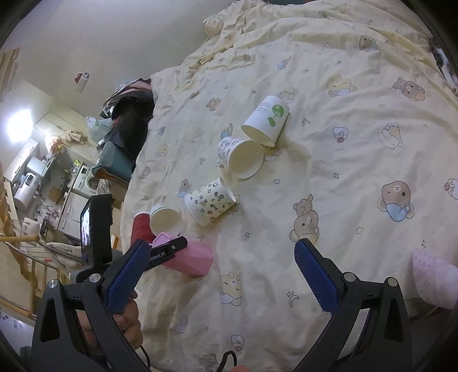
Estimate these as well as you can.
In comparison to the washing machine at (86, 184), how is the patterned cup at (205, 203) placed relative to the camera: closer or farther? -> Closer.
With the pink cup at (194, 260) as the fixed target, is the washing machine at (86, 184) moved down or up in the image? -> Down.
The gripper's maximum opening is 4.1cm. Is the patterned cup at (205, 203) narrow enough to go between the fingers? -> Nope.
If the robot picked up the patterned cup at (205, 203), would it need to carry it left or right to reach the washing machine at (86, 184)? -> Left.
